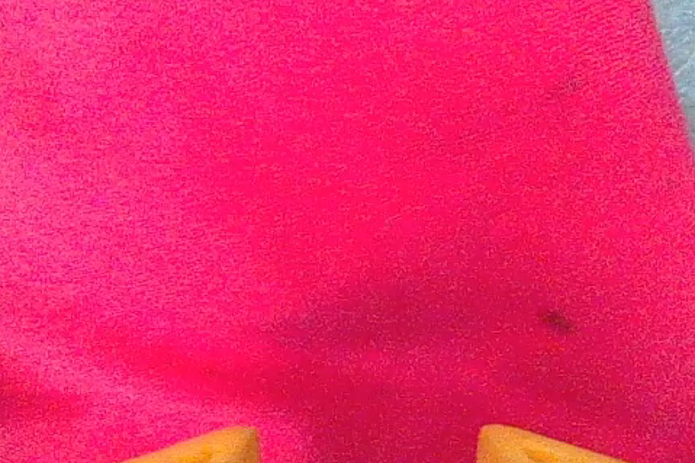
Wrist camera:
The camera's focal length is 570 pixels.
**Vertical offset of the red cloth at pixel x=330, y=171 w.r.t. gripper axis, gripper frame. (in centimetres) Reply in plain English.**
3.3cm up in the tool frame.

**Which way, and how far, should the hand shift sideways to be centered on the red cloth (centimetres)? Reply in plain English.**
0.8cm to the left, roughly.

**Estimate how much forward motion is left before the fingertips draw even with the red cloth. (in centimetres) Reply in plain English.**
4.6cm from the fingertips.

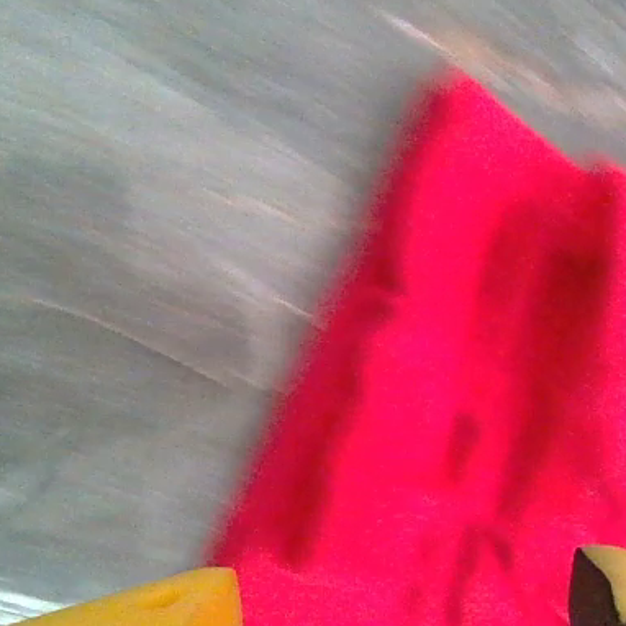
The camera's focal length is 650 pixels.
**Which way, and how far, should the hand shift sideways to be centered on the red cloth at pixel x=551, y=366 (centimetres)? Reply in plain English.**
4.2cm to the right, roughly.

**Estimate how much forward motion is left before the fingertips draw even with the red cloth. (in centimetres) Reply in plain English.**
9.3cm from the fingertips.

